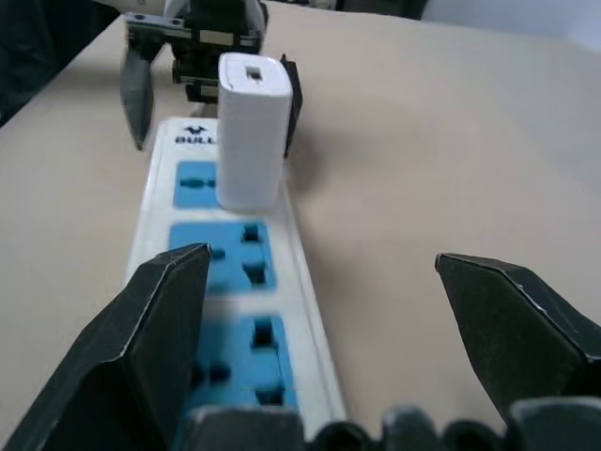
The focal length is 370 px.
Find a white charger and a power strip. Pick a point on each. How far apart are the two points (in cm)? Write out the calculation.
White charger: pixel (255, 88), depth ≈ 12.7 cm
Power strip: pixel (264, 351), depth ≈ 10.9 cm
Offset in the image plane ≈ 8.4 cm
Depth offset = 12.7 - 10.9 = 1.8 cm
Straight-line distance = √(offset in the image plane² + depth offset²) = √(8.4² + 1.8²) = 8.6 cm
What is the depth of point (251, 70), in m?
0.14
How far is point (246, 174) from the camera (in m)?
0.14
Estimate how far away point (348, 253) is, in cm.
18.3
